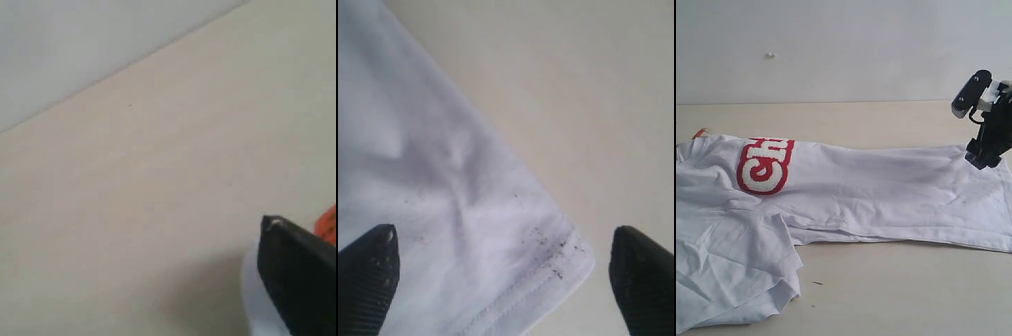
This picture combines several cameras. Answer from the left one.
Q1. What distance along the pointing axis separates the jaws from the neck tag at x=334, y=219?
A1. 6.7 cm

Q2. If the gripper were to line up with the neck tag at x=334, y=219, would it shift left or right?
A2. Right

